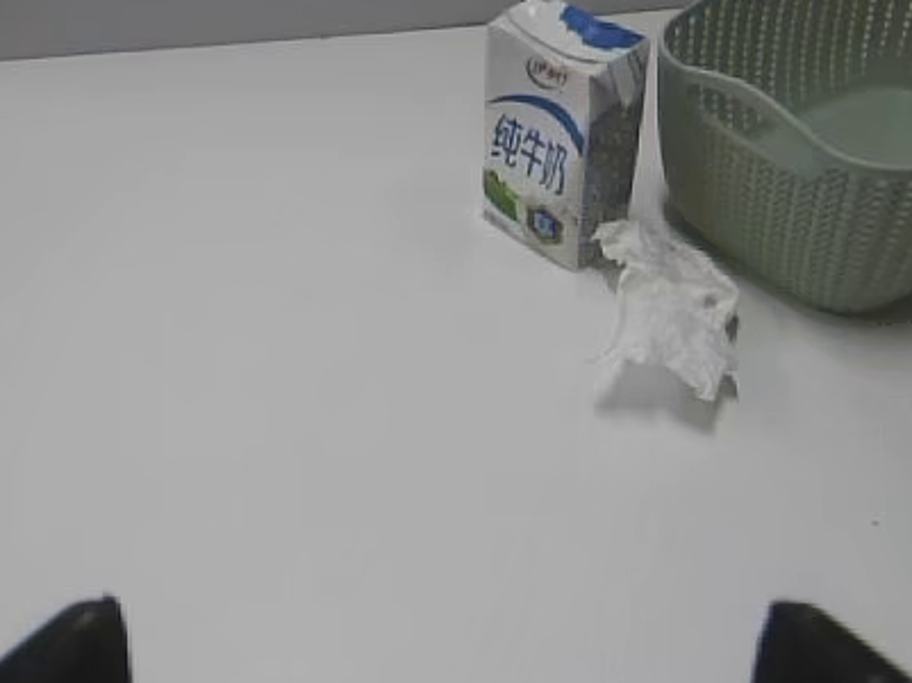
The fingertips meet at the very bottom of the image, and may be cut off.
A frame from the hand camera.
From fingertips to the carton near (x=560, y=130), what's the distance? Tell me briefly.

About 406 millimeters.

